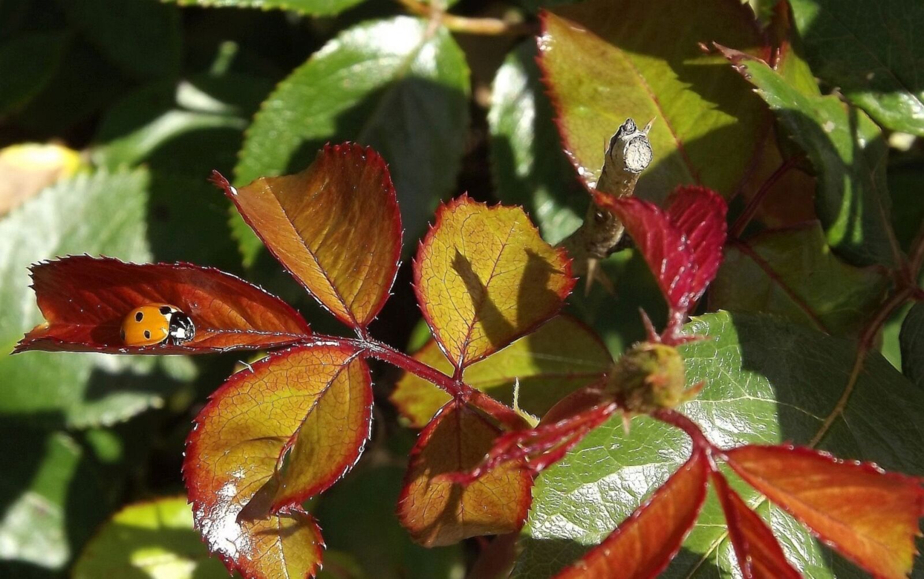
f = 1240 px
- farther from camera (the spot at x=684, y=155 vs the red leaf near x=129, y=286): the spot at x=684, y=155
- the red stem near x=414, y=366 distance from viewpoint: 11.3 cm
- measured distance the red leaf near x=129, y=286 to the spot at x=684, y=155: 6.1 cm
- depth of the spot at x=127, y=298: 11.6 cm
